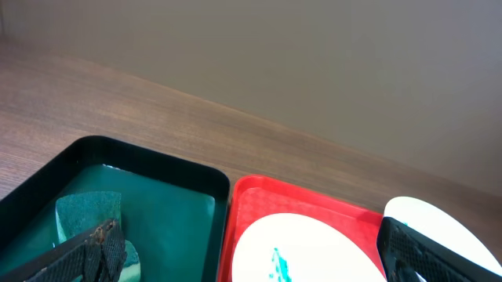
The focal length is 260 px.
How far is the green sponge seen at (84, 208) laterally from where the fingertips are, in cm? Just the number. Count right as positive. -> -15.1
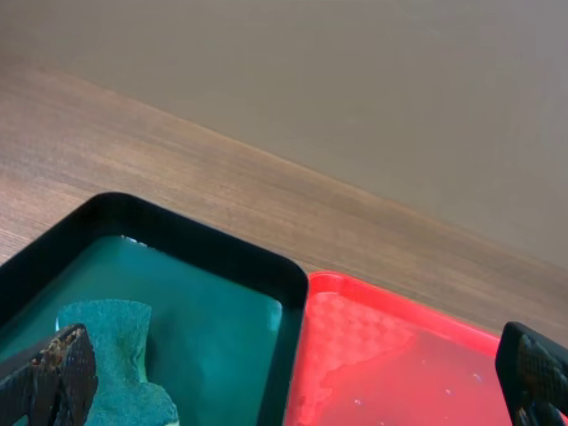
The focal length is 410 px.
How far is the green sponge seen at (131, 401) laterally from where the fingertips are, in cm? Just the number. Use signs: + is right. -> -8.5
